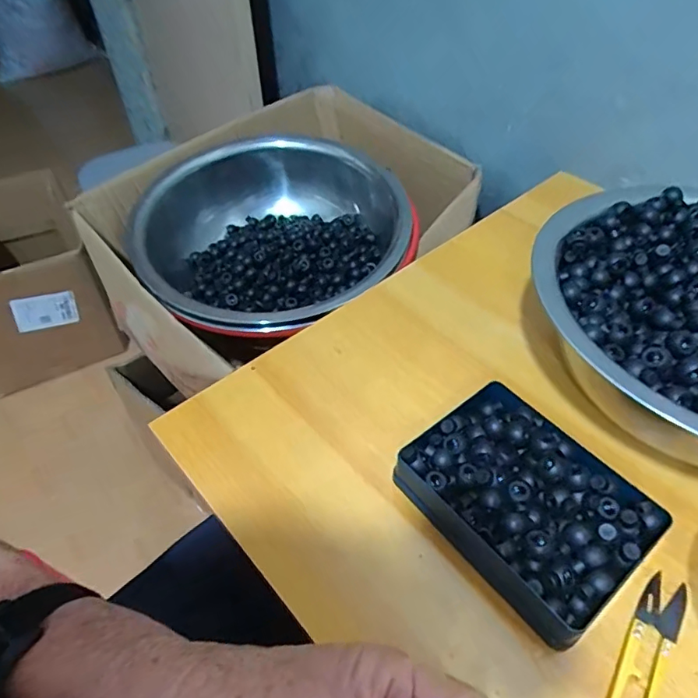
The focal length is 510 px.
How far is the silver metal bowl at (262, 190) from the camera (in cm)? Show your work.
Edge pixels: (124, 234), (418, 234)
Physical span ≈ 37.3 cm
Apparent span = 418 - 124 = 294 px
Depth = focal length · physical span / apparent span = 510 · 37.3 / 294 = 64.7 cm
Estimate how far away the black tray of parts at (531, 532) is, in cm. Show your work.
Edge pixels: (420, 434), (617, 592)
Physical span ≈ 16.8 cm
Apparent span = √((617 - 420)² + (592 - 434)²) = 253 px
Depth = focal length · physical span / apparent span = 510 · 16.8 / 253 = 33.9 cm
